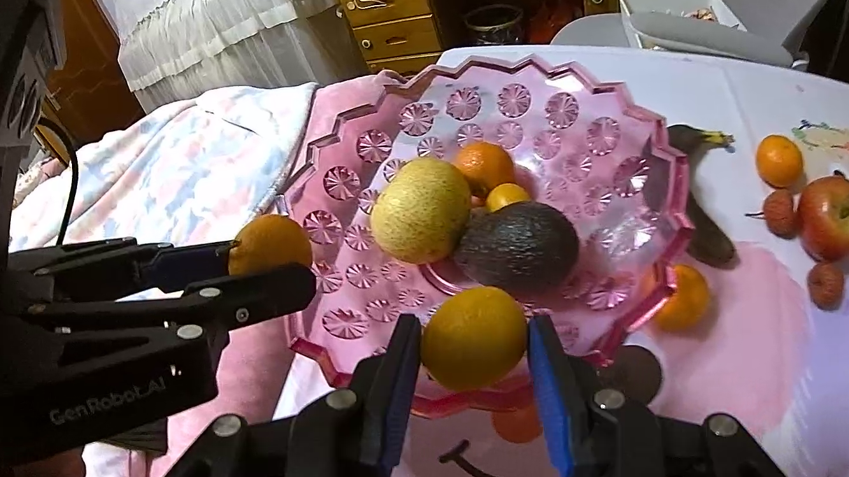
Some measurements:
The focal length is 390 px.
(1) In a depth map coloured red for near and blue for far, would the smoother yellow-orange fruit at pixel 474,338 be redder than the pale yellow pear-like fruit at pixel 420,210?
Solution: Yes
(2) Placing cropped thumbnails of the blackened banana and the dark avocado side by side in their original left-to-right order, which would be at the right end, the dark avocado or the blackened banana?
Solution: The blackened banana
(3) If a crop box centered on the blackened banana were slid until it was centered on the tangerine at pixel 485,165, would it slide right or left?
Solution: Left
(4) A robot must reject the incorrect claim about distance to the camera. Which does it reject: the smoother yellow-orange fruit at pixel 474,338 is nearer or the pale yellow pear-like fruit at pixel 420,210 is nearer?
Solution: The pale yellow pear-like fruit is nearer
(5) If the pale yellow pear-like fruit at pixel 420,210 were set centered on the smoother yellow-orange fruit at pixel 474,338, would some of the smoother yellow-orange fruit at pixel 474,338 still show around it when seen from above?
Solution: No
